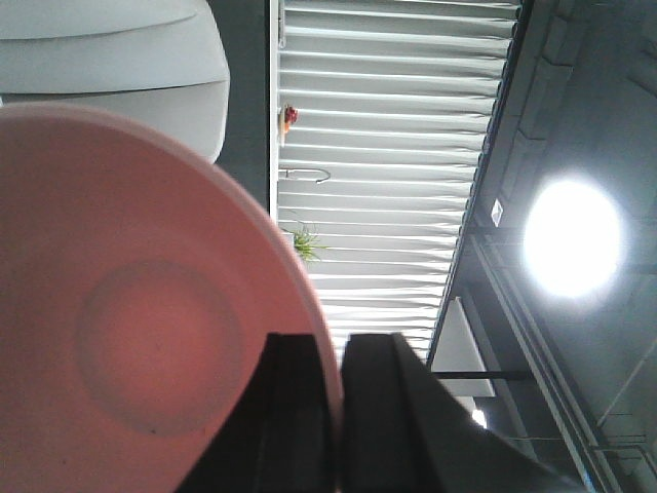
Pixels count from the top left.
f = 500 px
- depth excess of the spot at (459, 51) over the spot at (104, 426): 341.7cm.
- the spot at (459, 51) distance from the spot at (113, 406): 380.6cm.
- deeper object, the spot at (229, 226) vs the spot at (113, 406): The spot at (113, 406).
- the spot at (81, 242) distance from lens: 15.6cm.
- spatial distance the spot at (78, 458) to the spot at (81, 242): 6.6cm.
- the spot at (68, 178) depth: 13.6cm.
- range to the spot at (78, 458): 15.6cm.
